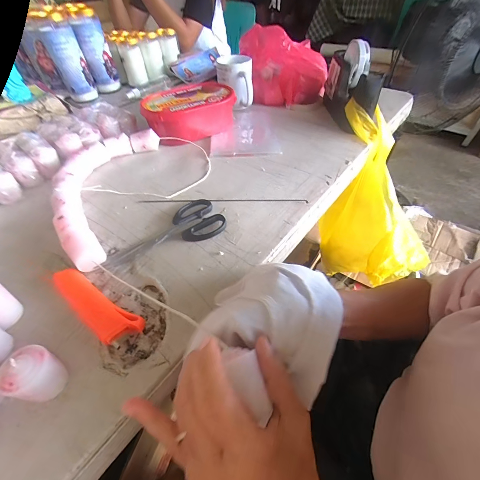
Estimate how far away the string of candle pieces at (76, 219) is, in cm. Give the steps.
Opposite edges: (147, 129), (80, 271)
Real size across the view ≈ 24.6 cm
Size in pixels = √((147 - 80)² + (271 - 129)²) = 157 px
Focal length ≈ 260 px
Distance = focal length × real size / size in pixels = 260 × 24.6 / 157 = 40.7 cm
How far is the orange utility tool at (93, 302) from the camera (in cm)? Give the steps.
Opposite edges: (56, 272), (139, 332)
Real size across the view ≈ 11.2 cm
Size in pixels = √((139 - 56)² + (332 - 272)²) = 102 px
Distance = focal length × real size / size in pixels = 260 × 11.2 / 102 = 28.5 cm
